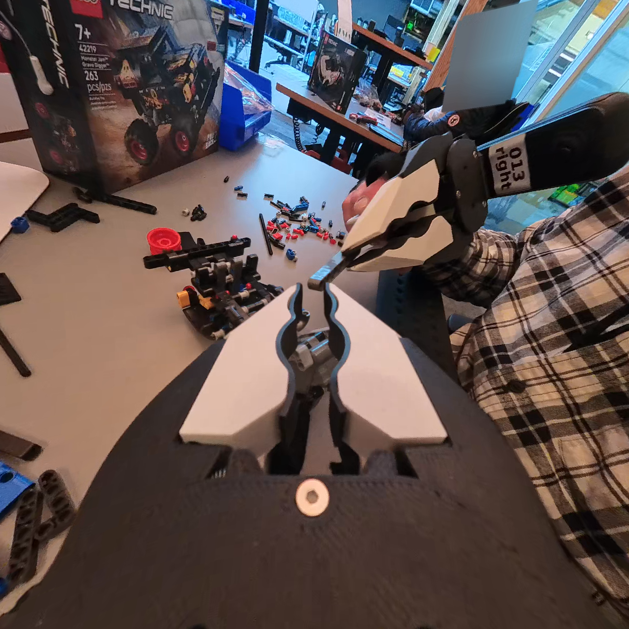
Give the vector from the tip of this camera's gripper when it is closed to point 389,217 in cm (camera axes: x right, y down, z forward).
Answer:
(4.9, -4.8, 1.9)

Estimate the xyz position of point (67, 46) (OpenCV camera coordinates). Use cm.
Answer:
(-20.9, -22.7, 22.4)

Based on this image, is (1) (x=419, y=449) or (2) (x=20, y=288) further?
(2) (x=20, y=288)

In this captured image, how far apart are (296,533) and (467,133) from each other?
211.5cm

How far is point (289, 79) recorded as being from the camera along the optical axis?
1615mm

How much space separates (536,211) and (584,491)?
16.204 ft

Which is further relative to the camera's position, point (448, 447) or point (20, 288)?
point (20, 288)

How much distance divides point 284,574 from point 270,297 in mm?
200

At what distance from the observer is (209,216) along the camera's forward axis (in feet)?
1.19

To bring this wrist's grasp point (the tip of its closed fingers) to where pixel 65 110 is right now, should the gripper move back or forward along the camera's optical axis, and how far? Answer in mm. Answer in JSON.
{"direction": "forward", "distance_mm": 106}

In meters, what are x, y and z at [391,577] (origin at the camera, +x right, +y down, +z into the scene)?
(0.012, 0.040, 0.040)

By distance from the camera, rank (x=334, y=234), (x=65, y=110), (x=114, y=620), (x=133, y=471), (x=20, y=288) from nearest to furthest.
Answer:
1. (x=114, y=620)
2. (x=133, y=471)
3. (x=20, y=288)
4. (x=65, y=110)
5. (x=334, y=234)

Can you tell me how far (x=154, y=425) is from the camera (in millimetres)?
66

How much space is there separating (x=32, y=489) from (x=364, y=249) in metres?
0.44

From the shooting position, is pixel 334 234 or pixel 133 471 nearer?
pixel 133 471

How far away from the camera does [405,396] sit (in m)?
0.07

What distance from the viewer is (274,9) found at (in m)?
4.25

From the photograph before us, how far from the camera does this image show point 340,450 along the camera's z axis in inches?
8.44

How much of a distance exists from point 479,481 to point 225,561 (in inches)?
1.99

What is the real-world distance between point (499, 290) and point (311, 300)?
272 mm

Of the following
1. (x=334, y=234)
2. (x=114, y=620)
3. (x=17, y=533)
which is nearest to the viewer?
(x=114, y=620)

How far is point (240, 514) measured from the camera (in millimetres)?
47

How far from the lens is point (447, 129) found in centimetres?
157.5

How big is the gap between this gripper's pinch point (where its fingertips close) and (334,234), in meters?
0.33

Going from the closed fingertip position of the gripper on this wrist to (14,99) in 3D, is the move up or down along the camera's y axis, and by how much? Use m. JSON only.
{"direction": "up", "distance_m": 0.297}

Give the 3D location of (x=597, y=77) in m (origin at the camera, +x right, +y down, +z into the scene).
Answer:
(3.017, -2.528, 2.811)

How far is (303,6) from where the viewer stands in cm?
403.4
